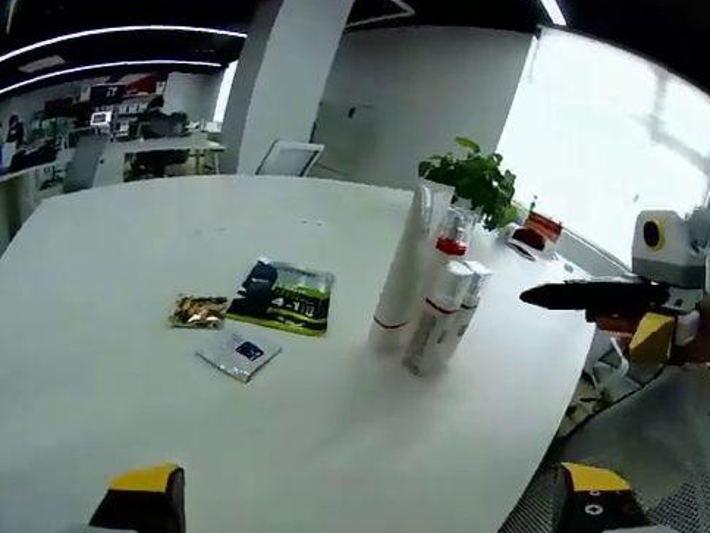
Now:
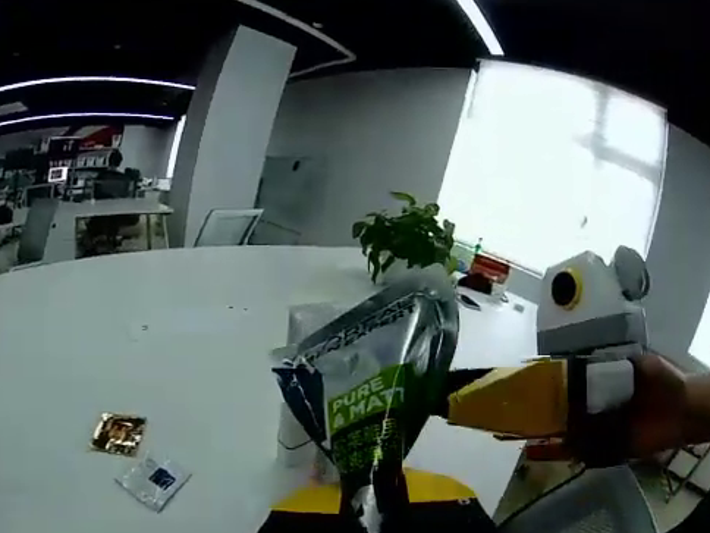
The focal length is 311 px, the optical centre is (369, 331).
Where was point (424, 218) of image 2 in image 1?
[488, 165]
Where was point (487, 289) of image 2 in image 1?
[539, 246]
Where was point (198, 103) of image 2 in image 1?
[252, 47]
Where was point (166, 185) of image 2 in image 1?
[214, 128]
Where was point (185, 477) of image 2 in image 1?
[274, 351]
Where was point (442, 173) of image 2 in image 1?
[499, 133]
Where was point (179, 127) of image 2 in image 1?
[228, 72]
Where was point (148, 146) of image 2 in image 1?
[194, 92]
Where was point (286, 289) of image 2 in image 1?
[355, 215]
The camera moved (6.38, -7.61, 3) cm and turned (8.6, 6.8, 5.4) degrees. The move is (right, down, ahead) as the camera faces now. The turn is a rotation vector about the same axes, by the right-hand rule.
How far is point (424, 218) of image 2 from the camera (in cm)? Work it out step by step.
Same point in image 1: (488, 165)
Lens distortion: too large to triangulate
Depth ≈ 103.8 cm
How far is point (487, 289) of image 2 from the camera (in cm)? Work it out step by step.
Same point in image 1: (539, 246)
Lens distortion: too large to triangulate
Depth ≈ 154.3 cm
